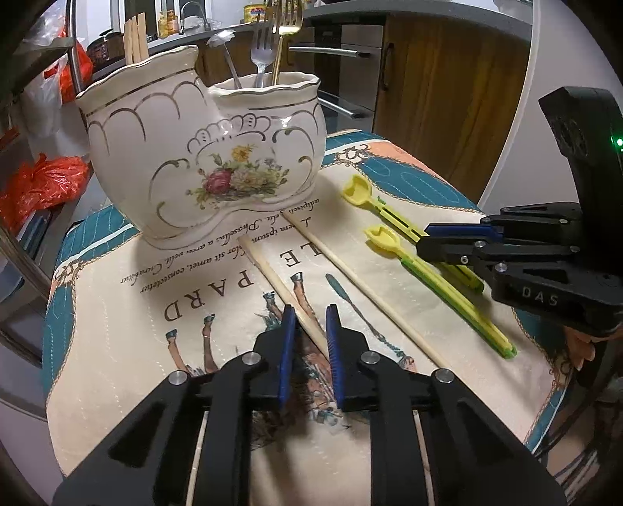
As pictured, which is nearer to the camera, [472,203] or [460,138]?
[472,203]

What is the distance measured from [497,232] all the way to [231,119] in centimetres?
18.1

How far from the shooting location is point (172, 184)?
0.116 m

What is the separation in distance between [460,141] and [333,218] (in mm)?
436

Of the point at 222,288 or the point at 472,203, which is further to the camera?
the point at 472,203

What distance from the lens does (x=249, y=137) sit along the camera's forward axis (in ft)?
0.421

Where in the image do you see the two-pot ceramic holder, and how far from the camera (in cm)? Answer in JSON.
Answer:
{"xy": [203, 164], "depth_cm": 12.3}

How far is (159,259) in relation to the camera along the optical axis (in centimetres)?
15.2

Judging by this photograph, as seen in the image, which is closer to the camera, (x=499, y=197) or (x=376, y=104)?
(x=499, y=197)

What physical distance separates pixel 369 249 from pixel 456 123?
0.452 meters

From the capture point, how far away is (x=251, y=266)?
15.0cm

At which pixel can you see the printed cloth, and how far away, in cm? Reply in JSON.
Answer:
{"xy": [116, 311], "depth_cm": 12.2}

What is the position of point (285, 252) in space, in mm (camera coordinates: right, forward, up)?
(-15, 158, 2)

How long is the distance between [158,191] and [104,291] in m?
0.095

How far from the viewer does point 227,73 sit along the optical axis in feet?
3.524

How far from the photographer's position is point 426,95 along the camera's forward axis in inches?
16.28

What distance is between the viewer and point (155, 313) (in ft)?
0.411

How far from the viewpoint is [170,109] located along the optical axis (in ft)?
0.299

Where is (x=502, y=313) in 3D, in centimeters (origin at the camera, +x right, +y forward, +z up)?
(13.6, 12.3, -4.1)
